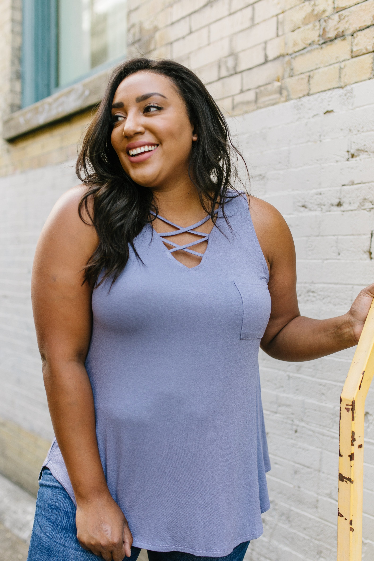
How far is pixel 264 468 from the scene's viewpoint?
5.09 ft

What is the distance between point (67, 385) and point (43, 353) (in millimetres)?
109

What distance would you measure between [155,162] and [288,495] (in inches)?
62.6

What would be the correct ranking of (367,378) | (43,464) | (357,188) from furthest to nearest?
(357,188), (43,464), (367,378)

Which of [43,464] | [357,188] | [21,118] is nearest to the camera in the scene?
[43,464]

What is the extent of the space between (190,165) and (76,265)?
53 cm

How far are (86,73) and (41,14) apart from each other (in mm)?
800

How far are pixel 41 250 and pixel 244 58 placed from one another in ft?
5.18

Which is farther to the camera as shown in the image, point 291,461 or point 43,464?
point 291,461

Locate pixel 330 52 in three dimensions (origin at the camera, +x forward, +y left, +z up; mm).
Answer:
(2100, -562, 892)

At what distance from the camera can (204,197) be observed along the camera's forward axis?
162cm

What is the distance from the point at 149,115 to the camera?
151 cm

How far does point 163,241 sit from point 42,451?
3100 millimetres

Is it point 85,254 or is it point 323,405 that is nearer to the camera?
point 85,254

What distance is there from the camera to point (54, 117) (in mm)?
3847

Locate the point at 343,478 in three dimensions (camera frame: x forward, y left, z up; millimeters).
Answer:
(1174, -348, -441)

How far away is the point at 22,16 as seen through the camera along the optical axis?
14.7 feet

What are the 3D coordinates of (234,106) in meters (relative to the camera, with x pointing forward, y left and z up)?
(2.51, -0.22, 0.82)

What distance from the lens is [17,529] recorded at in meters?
3.65

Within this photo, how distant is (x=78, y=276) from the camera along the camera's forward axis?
1.32 m

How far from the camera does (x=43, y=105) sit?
4004 millimetres

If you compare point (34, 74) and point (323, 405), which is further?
point (34, 74)

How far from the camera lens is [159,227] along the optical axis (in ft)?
4.87
